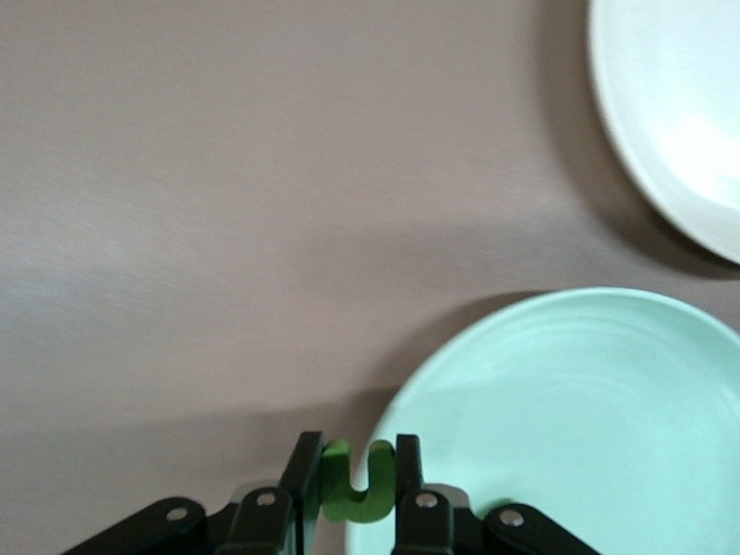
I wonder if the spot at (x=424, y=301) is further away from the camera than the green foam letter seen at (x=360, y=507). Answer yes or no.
yes
